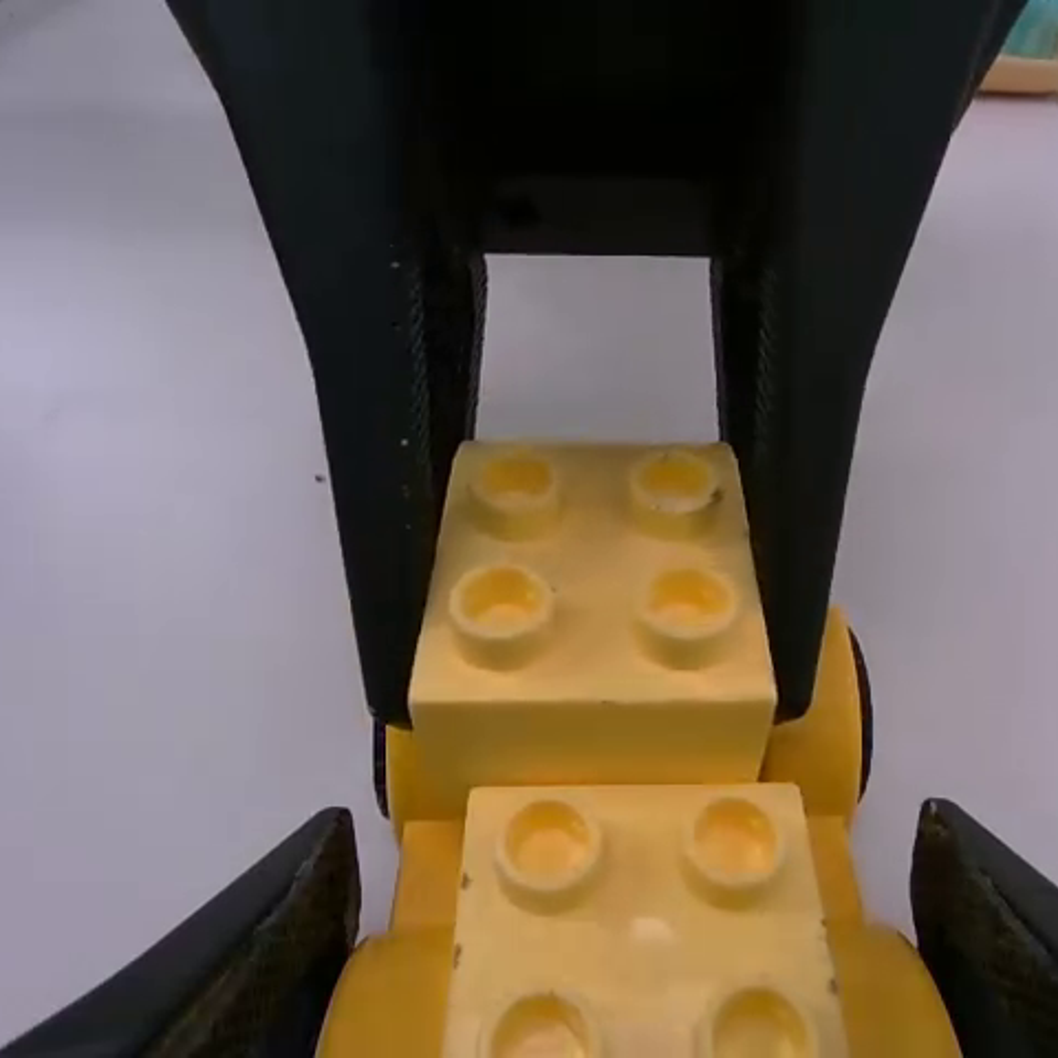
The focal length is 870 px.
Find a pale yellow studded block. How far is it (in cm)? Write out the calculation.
Pixel: (640, 920)
Edge pixels: (457, 921), (823, 921)
Span in pixels = 823 - 457 = 366 px
True span ≈ 3.0 cm
Distance = focal length · true span / span in pixels = 870 · 3.0 / 366 = 7.1 cm
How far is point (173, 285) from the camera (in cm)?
22.0
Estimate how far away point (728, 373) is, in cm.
11.3
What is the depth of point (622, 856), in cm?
7.3
